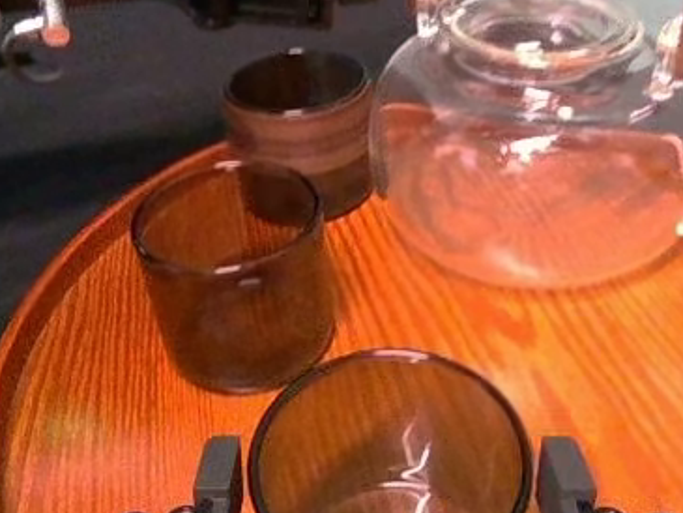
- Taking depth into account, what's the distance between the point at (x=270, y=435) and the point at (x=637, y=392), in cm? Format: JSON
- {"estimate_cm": 14.2}
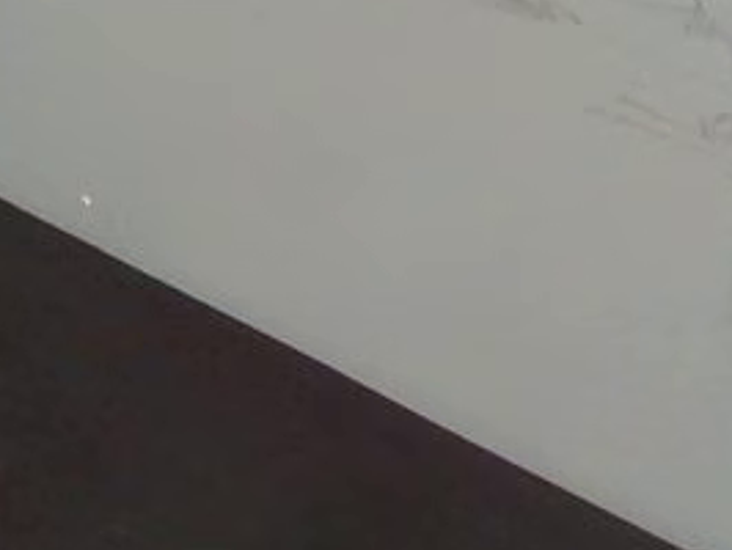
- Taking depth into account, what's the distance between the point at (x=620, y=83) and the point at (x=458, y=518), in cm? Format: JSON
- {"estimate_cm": 16.6}
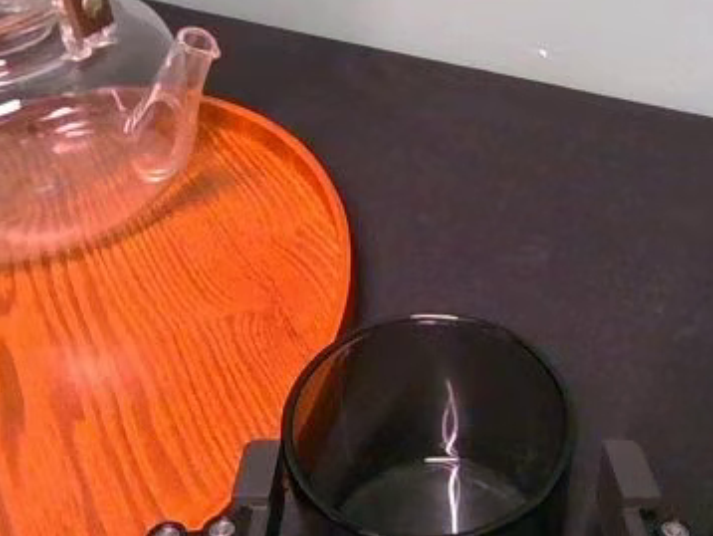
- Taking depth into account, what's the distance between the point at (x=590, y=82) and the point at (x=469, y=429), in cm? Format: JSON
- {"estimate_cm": 26.3}
